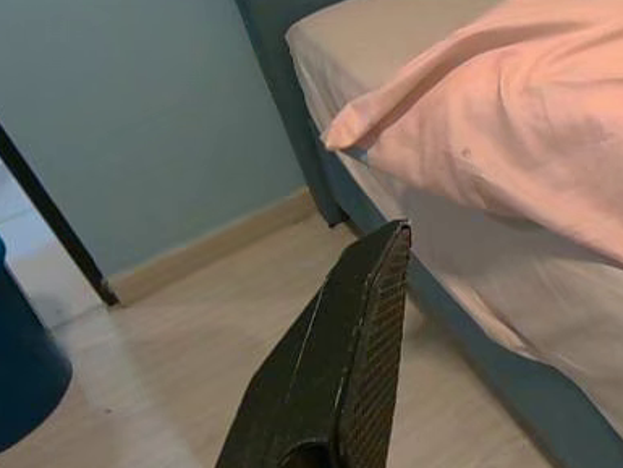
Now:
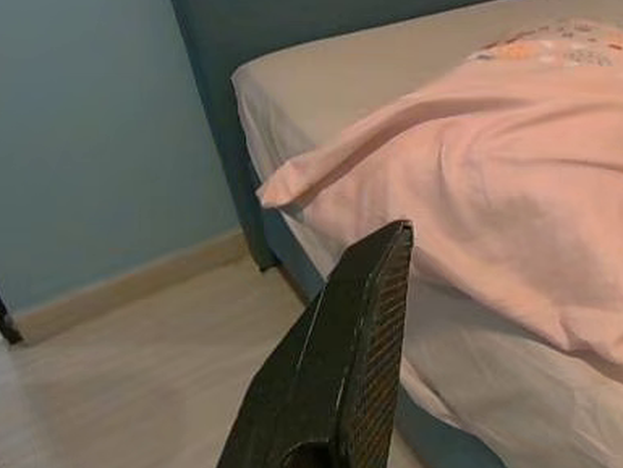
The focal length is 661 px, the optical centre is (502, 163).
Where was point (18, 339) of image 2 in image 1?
[115, 301]
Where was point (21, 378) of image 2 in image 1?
[122, 335]
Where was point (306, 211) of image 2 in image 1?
[370, 152]
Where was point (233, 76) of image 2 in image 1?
[287, 35]
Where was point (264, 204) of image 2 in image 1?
[329, 148]
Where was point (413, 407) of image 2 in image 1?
[488, 343]
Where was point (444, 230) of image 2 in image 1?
[508, 160]
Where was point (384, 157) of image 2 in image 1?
[442, 93]
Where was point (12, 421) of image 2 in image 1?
[118, 375]
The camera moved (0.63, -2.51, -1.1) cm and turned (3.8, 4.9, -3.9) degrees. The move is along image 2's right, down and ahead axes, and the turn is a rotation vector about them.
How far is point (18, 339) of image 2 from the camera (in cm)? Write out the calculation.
In image 1: (115, 301)
Lens distortion: small
Corrected for the turn = (115, 301) rotated by (-3.8, -4.9, 3.9) degrees = (17, 326)
Parallax in y = 326 - 339 = -13 px
Pixels from centre = 326 - 163 = 163 px
Depth = (focal length × move down - pixels from centre × move ahead) / parallax = (661 × (-2.51) - 163 × (-1.1)) / (-13) = (-1659.11 - (-179.3)) / (-13) = -1479.81 / (-13) = 113.8 cm
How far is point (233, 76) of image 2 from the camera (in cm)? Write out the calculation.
In image 1: (287, 35)
Lens distortion: small
Corrected for the turn = (287, 35) rotated by (-3.8, -4.9, 3.9) degrees = (234, 60)
Parallax in y = 60 - 76 = -16 px
Pixels from centre = 60 - 163 = -103 px
Depth = (focal length × move down - pixels from centre × move ahead) / parallax = (661 × (-2.51) - (-103) × (-1.1)) / (-16) = (-1659.11 - 113.3) / (-16) = -1772.41 / (-16) = 110.8 cm
